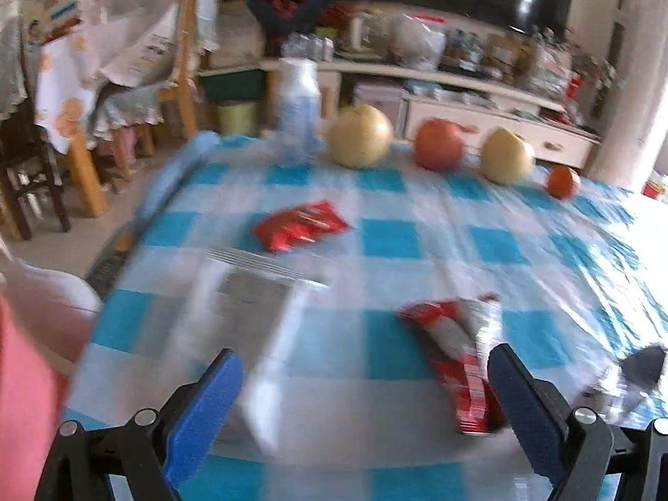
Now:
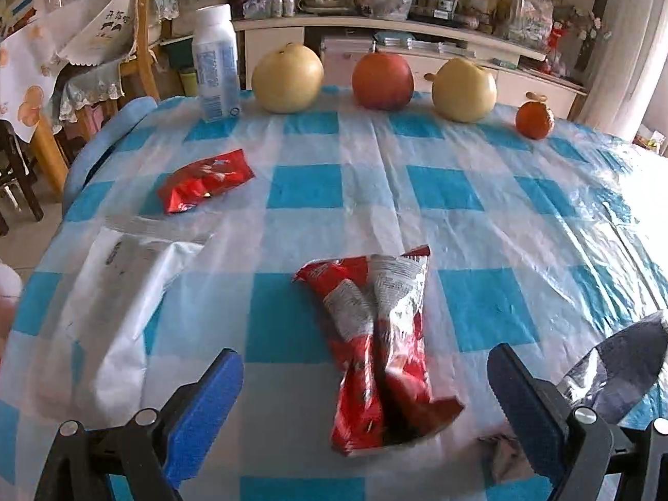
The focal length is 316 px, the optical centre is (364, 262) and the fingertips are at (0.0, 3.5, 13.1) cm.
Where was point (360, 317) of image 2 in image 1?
[461, 343]
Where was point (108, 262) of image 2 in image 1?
[222, 290]
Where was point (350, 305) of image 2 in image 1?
[452, 335]
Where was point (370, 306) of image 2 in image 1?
[465, 335]
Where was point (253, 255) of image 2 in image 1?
[359, 295]
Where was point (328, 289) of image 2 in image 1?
[429, 322]
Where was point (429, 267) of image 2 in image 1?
[496, 308]
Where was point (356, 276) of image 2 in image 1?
[449, 313]
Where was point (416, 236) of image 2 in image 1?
[483, 285]
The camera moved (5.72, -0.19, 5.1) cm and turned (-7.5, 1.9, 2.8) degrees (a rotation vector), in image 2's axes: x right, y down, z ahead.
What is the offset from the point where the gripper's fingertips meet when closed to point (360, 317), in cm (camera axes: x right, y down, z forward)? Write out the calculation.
In image 1: (461, 343)
Lens distortion: too large to triangulate
Depth by eye ≈ 13.7 cm
Right of the camera = (x - centre x) × depth / focal length = (360 - 364) × 13.7 / 316 = -0.2 cm
Down from the camera = (y - centre y) × depth / focal length = (317 - 262) × 13.7 / 316 = 2.4 cm
From the fingertips = (right, down, depth) - fingertips = (-0.2, 2.4, 13.7) - (0.0, 3.5, 13.1) = (-0.2, -1.1, 0.6) cm
Is that point where the fingertips would close? maybe
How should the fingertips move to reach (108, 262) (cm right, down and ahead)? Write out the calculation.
In image 1: (222, 290)
Lens distortion: too large to triangulate
Depth by eye ≈ 15.2 cm
Right of the camera ≈ -16.2 cm
Down from the camera ≈ 0.0 cm
From the fingertips = (right, down, depth) - fingertips = (-16.2, 0.0, 15.2) - (0.0, 3.5, 13.1) = (-16.2, -3.5, 2.1) cm
Is that point where the fingertips would close? no
